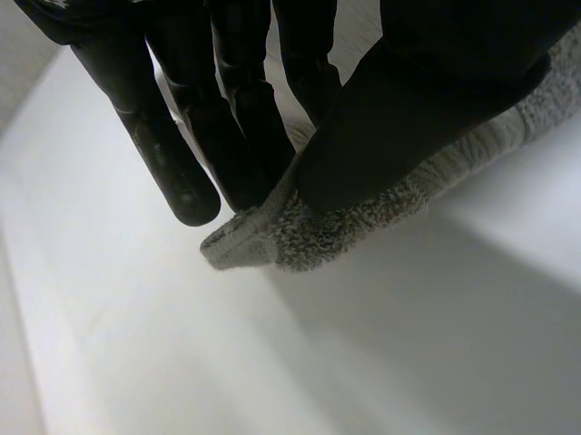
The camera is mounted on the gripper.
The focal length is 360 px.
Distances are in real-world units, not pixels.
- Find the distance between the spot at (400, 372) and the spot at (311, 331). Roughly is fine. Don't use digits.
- five centimetres
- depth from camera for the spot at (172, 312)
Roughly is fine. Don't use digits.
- twenty-five centimetres
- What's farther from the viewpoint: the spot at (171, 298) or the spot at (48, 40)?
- the spot at (48, 40)
